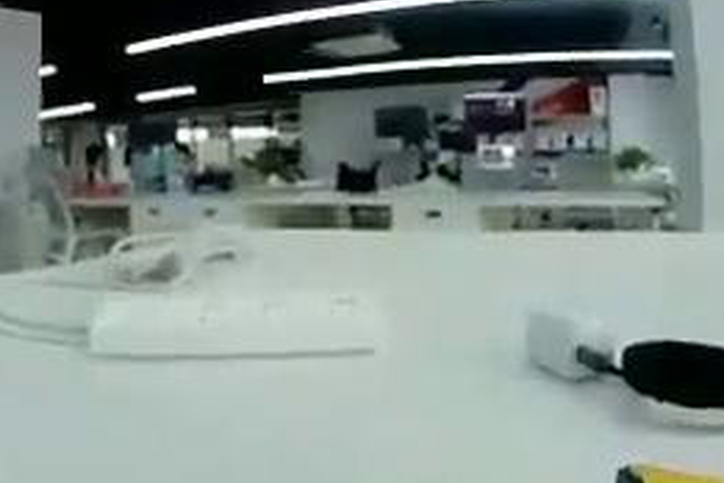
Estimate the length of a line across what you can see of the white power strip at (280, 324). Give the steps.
Actual size ≈ 20.5 cm
Edges: (92, 324), (384, 324)
Apparent size = 384 - 92 = 292 px
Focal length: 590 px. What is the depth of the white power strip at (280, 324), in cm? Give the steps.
Depth = focal length * actual size / apparent size = 590 * 20.5 / 292 = 41.4 cm
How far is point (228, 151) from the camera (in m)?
5.233
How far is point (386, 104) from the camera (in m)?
5.265
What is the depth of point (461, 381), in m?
0.331
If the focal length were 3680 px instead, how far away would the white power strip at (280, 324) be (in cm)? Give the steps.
Depth = focal length * actual size / apparent size = 3680 * 20.5 / 292 = 258.4 cm
